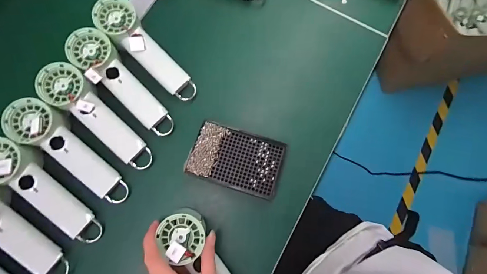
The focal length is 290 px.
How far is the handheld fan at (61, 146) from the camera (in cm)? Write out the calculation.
Edge pixels: (4, 110), (129, 191)
Real span: about 22.8 cm
Apparent span = sqrt((129 - 4)^2 + (191 - 110)^2) = 149 px
Depth = focal length * real span / apparent span = 290 * 22.8 / 149 = 44.4 cm
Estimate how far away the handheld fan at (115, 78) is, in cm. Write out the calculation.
Edge pixels: (71, 33), (174, 127)
Real span: about 21.9 cm
Apparent span = sqrt((174 - 71)^2 + (127 - 33)^2) = 139 px
Depth = focal length * real span / apparent span = 290 * 21.9 / 139 = 45.7 cm
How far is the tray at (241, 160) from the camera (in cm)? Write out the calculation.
Edge pixels: (192, 147), (279, 174)
Real span: about 14.2 cm
Apparent span = sqrt((279 - 192)^2 + (174 - 147)^2) = 91 px
Depth = focal length * real span / apparent span = 290 * 14.2 / 91 = 45.3 cm
